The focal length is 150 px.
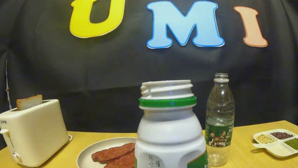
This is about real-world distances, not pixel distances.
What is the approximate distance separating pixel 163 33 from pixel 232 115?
1.715 ft

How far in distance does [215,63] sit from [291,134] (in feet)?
1.505

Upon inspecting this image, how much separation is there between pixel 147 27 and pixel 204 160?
2.198ft

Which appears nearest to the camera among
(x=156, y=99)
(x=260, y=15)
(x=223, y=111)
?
(x=156, y=99)

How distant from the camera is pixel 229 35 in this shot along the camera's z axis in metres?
0.639

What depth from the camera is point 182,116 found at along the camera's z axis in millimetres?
87

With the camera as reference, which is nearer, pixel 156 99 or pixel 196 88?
pixel 156 99

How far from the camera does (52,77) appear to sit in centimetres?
63.3

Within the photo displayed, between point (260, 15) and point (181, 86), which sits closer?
point (181, 86)

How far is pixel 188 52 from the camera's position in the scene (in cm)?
64.4

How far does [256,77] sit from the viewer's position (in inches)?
24.45

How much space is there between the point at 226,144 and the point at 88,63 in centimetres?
62.2

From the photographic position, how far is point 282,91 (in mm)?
588

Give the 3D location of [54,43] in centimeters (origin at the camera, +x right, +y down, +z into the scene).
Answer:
(-47.4, -24.9, 64.0)

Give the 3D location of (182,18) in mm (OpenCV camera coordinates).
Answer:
(138, -354, 652)

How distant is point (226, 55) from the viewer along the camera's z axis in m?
0.637

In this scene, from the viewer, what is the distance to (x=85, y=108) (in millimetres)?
638
